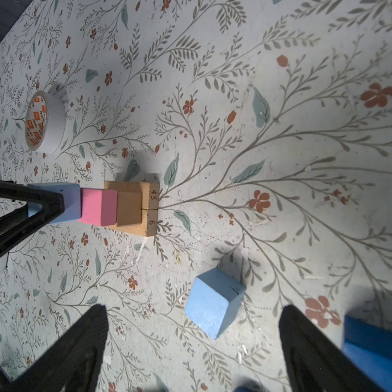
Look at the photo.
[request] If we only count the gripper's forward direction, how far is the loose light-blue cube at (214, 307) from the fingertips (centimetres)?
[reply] 3.8
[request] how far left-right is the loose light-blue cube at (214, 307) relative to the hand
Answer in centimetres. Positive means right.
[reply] +1.5
